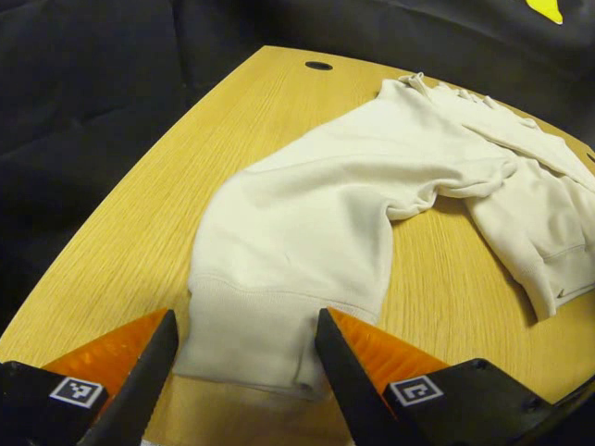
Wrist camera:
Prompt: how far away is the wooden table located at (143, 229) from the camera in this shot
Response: Somewhere near 180 millimeters.

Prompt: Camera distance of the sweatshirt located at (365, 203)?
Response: The camera is 197 millimeters from the sweatshirt located at (365, 203).

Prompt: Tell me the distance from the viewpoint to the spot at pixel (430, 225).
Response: 217 millimeters or so.

